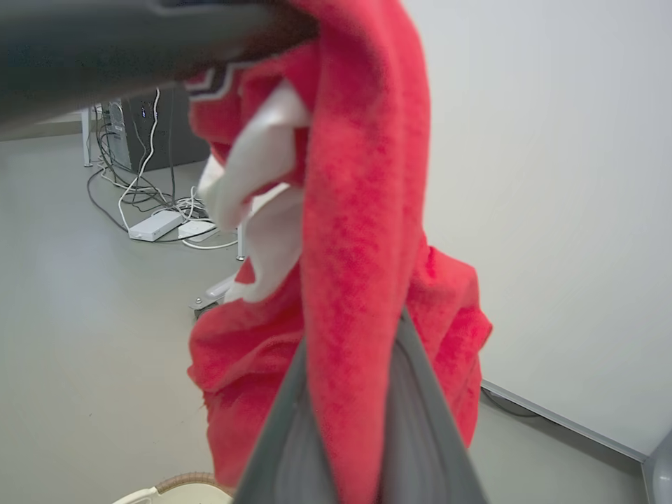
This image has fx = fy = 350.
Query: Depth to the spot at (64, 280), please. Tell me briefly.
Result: 977 mm or so.
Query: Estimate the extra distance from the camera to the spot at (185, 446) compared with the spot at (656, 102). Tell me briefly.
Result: It's 210 mm deeper.
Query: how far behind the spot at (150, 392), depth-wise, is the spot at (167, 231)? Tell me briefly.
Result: Estimated 572 mm.
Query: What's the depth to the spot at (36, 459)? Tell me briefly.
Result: Depth: 560 mm.
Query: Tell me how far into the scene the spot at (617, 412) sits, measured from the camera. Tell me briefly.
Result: Looks like 547 mm.
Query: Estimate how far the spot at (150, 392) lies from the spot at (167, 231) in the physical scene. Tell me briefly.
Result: Estimated: 709 mm.
